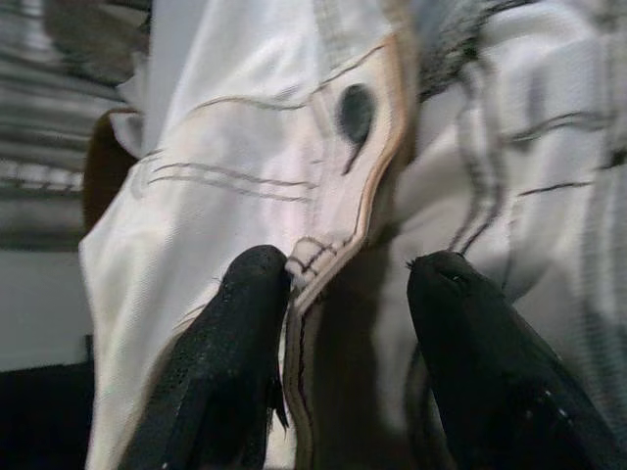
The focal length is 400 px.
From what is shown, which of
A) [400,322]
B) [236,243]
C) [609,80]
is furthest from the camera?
[236,243]

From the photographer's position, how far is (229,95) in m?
0.164

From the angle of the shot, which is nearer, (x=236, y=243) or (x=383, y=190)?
(x=383, y=190)

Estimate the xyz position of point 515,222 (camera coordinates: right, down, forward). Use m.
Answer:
(0.045, -0.003, 0.089)

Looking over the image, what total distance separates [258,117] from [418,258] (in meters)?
0.095

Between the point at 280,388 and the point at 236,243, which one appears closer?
the point at 280,388

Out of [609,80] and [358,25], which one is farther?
[358,25]

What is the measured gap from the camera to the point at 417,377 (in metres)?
0.098

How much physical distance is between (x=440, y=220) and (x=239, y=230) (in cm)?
7.8

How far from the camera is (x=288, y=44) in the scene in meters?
0.155

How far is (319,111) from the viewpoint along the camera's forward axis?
14.0cm

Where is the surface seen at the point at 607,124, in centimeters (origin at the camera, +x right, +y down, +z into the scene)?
(5.6, -2.1, 7.6)

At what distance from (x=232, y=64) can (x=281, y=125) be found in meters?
0.042

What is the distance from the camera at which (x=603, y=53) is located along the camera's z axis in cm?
7.7

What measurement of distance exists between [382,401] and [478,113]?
0.076 metres

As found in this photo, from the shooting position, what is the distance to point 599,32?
7.8cm

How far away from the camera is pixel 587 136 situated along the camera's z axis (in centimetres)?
7.8

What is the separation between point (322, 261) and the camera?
0.094 metres

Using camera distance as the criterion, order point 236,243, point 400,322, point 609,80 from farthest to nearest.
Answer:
point 236,243
point 400,322
point 609,80

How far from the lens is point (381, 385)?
102 mm

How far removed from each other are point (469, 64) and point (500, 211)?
4.0 cm

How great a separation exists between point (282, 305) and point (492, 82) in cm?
7.3

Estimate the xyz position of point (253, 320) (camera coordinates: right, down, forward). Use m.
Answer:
(-0.011, 0.015, 0.070)
